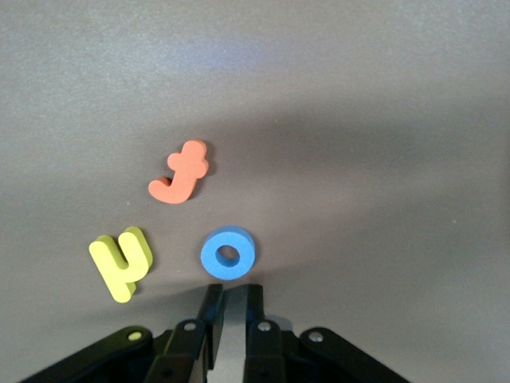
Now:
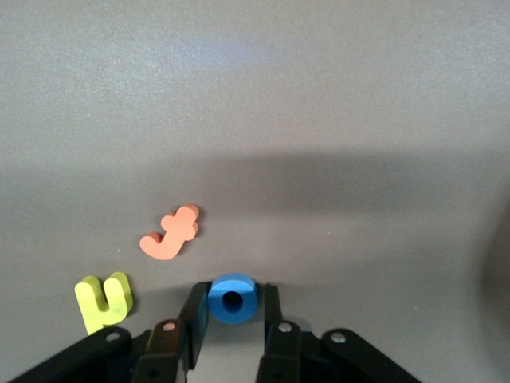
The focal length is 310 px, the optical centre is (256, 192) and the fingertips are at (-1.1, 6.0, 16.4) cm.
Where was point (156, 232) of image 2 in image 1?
[164, 177]
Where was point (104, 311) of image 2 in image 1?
[124, 268]
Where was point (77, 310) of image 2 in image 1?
[97, 273]
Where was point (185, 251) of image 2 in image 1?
[198, 193]
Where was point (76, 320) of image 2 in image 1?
[97, 283]
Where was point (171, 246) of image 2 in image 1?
[183, 187]
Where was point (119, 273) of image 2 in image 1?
[133, 227]
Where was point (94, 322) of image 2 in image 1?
[116, 282]
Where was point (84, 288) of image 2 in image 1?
[99, 248]
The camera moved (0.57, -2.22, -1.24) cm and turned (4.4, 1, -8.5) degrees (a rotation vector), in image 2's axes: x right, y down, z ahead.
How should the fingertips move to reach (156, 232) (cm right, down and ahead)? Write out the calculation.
In image 1: (164, 177)
Lens distortion: small
Corrected for the turn = (164, 177) rotated by (-4.4, -1, 8.5) degrees = (160, 187)
Disparity in y = 187 − 232 = -45 px
Pixels from centre = 187 − 192 = -5 px
Depth = (focal length × move down − pixels from centre × move ahead) / disparity = (310 × (-2.22) − (-5) × (-1.24)) / (-45) = (-688.2 − 6.2) / (-45) = -694.4 / (-45) = 15.4 cm
Right of the camera = (x − centre x) × depth / focal length = (156 − 256) × 15.4 / 310 = -5.0 cm
Down from the camera = (y − centre y) × depth / focal length = (232 − 192) × 15.4 / 310 = 2.0 cm
Offset = (right, down, depth) − fingertips = (-5.0, 2.0, 15.4) − (-1.1, 6.0, 16.4) = (-3.9, -4.0, -1.0) cm
Is that point where the fingertips would close? no
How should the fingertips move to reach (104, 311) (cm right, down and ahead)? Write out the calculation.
In image 1: (124, 268)
Lens distortion: small
Corrected for the turn = (124, 268) rotated by (-4.4, -1, 8.5) degrees = (103, 273)
Disparity in y = 273 − 311 = -38 px
Pixels from centre = 273 − 192 = 81 px
Depth = (focal length × move down − pixels from centre × move ahead) / disparity = (310 × (-2.22) − 81 × (-1.24)) / (-38) = (-688.2 − (-100.44)) / (-38) = -587.76 / (-38) = 15.5 cm
Right of the camera = (x − centre x) × depth / focal length = (104 − 256) × 15.5 / 310 = -7.6 cm
Down from the camera = (y − centre y) × depth / focal length = (311 − 192) × 15.5 / 310 = 6.0 cm
Offset = (right, down, depth) − fingertips = (-7.6, 6.0, 15.5) − (-1.1, 6.0, 16.4) = (-6.5, 0.0, -0.9) cm
Is that point where the fingertips would close? no
